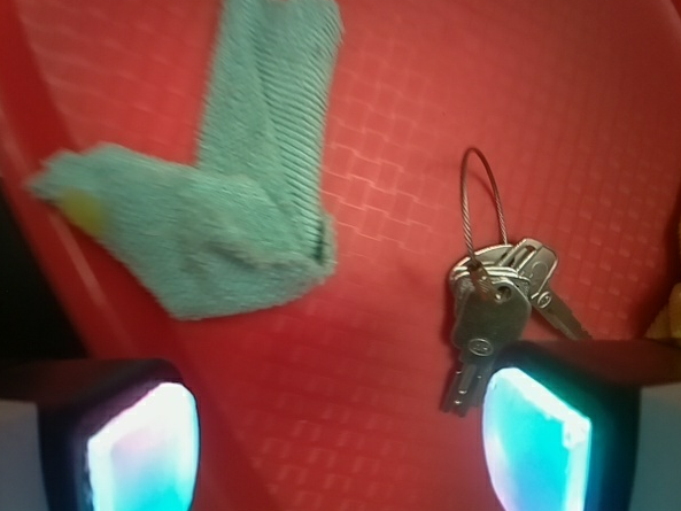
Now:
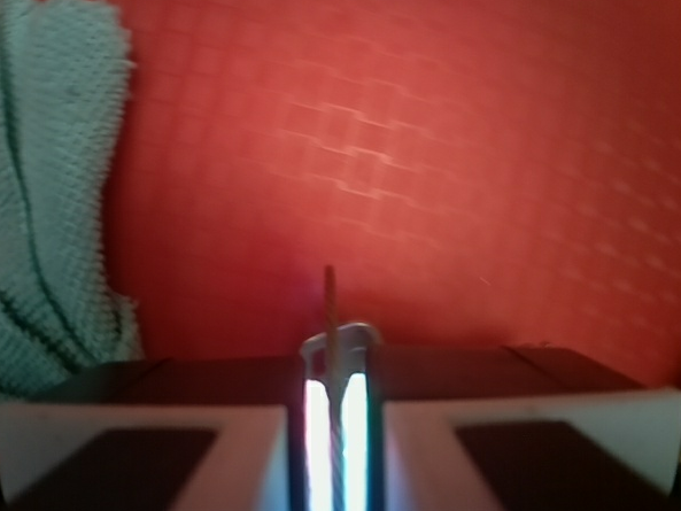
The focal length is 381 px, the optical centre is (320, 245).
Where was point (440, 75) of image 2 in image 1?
[512, 77]
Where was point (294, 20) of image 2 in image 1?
[434, 32]
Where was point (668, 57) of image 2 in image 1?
[638, 83]
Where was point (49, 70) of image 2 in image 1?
[301, 37]
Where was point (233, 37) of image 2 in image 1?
[399, 37]
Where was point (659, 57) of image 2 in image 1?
[633, 82]
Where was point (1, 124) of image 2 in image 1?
[258, 66]
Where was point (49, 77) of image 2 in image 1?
[301, 41]
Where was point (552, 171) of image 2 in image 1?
[571, 144]
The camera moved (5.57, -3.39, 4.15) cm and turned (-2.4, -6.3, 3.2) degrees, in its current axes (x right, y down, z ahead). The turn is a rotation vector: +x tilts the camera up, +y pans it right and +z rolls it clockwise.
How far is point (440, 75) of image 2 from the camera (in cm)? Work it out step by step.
Same point in image 1: (512, 77)
Lens distortion: too large to triangulate
Estimated depth ~ 8.6 cm
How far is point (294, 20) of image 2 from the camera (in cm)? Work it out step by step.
Same point in image 1: (434, 32)
Lens distortion: too large to triangulate
Estimated depth ~ 8.1 cm
